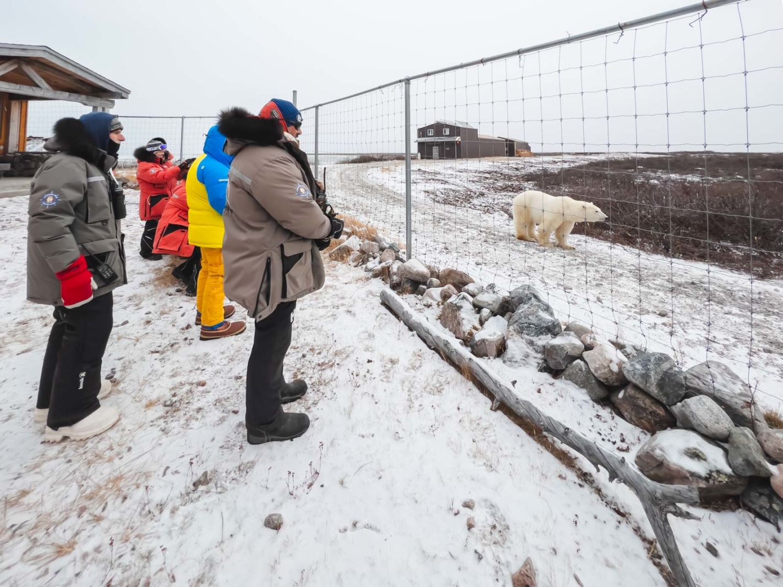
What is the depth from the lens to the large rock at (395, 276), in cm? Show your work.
Opposite edges: (397, 259), (393, 289)
Physical span across the view: about 37.0 cm
Span in pixels = sqrt((397 - 393)^2 + (289 - 259)^2) = 30 px
Focal length: about 340 px
Distance = focal length * physical span / span in pixels = 340 * 37.0 / 30 = 419.3 cm
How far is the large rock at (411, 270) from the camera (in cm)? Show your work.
Opposite edges: (397, 267), (430, 275)
Physical span across the view: about 40.5 cm
Span in pixels = sqrt((430 - 397)^2 + (275 - 267)^2) = 34 px
Distance = focal length * physical span / span in pixels = 340 * 40.5 / 34 = 405.0 cm
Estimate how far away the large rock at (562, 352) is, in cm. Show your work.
Opposite edges: (546, 363), (579, 339)
Physical span across the view: about 31.3 cm
Span in pixels = sqrt((579 - 546)^2 + (363 - 339)^2) = 41 px
Distance = focal length * physical span / span in pixels = 340 * 31.3 / 41 = 259.6 cm
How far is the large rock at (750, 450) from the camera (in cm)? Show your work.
Opposite edges: (735, 427), (755, 476)
Physical span across the view: about 27.1 cm
Span in pixels = sqrt((755 - 735)^2 + (476 - 427)^2) = 53 px
Distance = focal length * physical span / span in pixels = 340 * 27.1 / 53 = 173.8 cm
